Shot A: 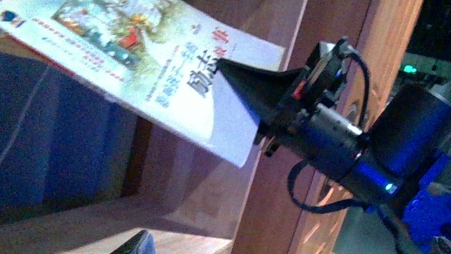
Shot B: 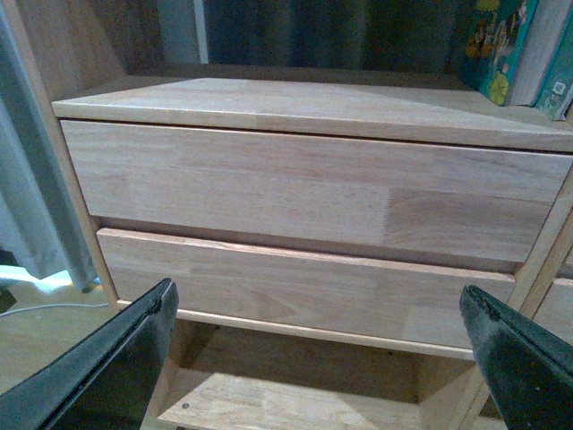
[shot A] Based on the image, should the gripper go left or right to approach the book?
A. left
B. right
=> A. left
